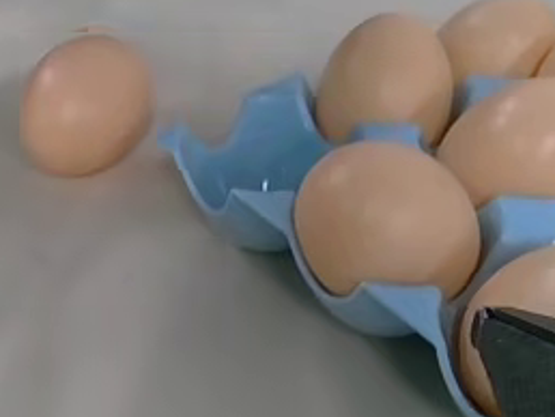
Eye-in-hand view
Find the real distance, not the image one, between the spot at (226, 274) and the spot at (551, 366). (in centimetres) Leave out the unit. 16.2
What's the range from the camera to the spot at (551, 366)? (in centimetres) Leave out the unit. 9.2
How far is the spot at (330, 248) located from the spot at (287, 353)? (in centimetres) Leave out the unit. 3.2
